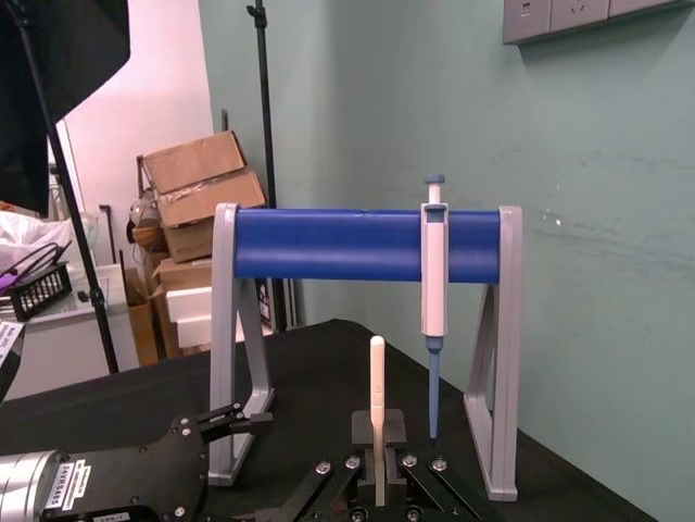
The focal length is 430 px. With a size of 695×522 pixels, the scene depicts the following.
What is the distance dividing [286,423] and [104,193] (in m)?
2.175

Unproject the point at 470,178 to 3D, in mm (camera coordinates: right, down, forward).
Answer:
(242, -181, 868)

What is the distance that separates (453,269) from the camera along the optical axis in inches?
15.96

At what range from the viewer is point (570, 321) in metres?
0.734

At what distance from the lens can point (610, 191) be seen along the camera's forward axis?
2.098 ft

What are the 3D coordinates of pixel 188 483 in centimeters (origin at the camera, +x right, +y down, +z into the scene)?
(-11.3, 14.9, 29.4)

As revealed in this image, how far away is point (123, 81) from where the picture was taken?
2.149 metres

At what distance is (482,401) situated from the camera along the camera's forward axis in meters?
0.538

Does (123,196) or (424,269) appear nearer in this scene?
(424,269)

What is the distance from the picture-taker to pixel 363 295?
4.297ft

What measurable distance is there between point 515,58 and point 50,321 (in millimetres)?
1144

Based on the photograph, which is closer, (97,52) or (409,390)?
(409,390)

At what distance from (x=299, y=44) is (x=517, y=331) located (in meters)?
1.301

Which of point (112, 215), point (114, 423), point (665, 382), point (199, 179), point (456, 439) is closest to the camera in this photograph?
point (456, 439)

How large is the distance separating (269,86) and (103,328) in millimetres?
1086

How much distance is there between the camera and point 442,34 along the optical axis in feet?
2.835

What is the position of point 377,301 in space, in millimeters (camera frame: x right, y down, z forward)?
(75, 98, 1248)

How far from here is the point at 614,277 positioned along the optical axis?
658 millimetres

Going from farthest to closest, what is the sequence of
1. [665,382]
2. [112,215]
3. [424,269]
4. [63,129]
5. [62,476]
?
[112,215]
[63,129]
[665,382]
[424,269]
[62,476]

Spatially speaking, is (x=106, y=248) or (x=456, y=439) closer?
(x=456, y=439)

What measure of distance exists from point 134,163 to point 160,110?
31.6cm

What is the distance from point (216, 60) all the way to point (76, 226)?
154.5cm

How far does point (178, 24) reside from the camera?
7.247ft
